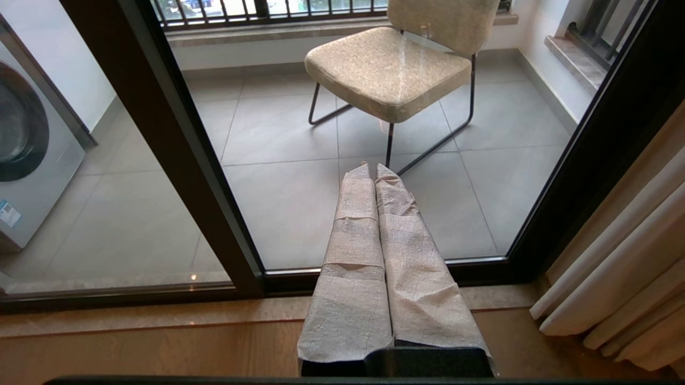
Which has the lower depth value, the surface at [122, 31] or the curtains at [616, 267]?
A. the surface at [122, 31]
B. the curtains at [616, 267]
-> A
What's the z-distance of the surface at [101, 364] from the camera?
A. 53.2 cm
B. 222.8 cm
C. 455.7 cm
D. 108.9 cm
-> D
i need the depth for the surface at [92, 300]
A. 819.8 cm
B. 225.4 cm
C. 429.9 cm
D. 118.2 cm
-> D
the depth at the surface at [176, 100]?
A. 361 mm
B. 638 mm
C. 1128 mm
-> B
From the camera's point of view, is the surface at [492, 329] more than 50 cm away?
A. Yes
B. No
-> A
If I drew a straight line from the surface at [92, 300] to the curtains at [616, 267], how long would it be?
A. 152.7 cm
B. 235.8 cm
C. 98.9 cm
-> A
